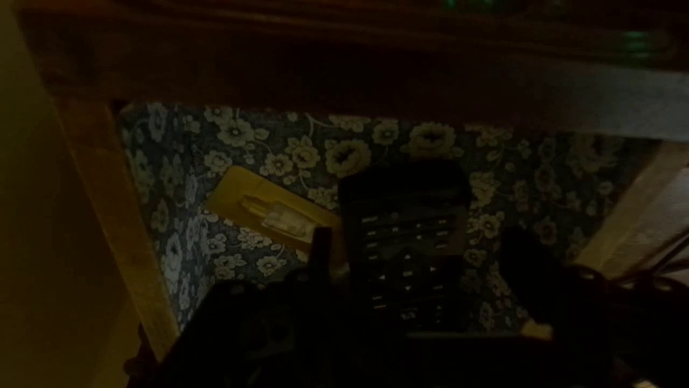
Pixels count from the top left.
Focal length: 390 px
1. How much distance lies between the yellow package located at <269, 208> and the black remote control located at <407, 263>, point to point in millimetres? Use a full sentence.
The distance separating the yellow package located at <269, 208> and the black remote control located at <407, 263> is roughly 70 mm.
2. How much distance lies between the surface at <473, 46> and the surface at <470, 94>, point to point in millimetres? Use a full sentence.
The distance separating the surface at <473, 46> and the surface at <470, 94> is roughly 11 mm.
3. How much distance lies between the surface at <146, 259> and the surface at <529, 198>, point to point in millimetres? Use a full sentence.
The distance separating the surface at <146, 259> and the surface at <529, 198> is roughly 152 mm.
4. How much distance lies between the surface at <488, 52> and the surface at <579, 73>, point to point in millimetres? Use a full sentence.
The distance separating the surface at <488, 52> and the surface at <579, 73> is roughly 24 mm.
